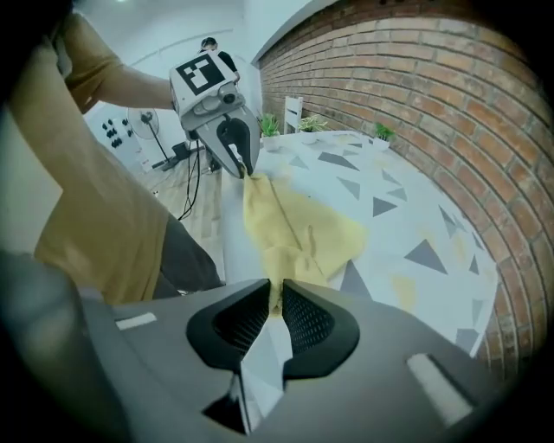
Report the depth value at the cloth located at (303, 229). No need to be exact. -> 19 centimeters.
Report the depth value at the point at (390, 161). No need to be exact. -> 33 centimeters.
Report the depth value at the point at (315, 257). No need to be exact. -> 16 centimeters.
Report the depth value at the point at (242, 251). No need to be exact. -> 18 centimeters.
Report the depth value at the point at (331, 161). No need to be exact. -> 32 centimeters.
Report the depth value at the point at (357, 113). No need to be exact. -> 46 centimeters.
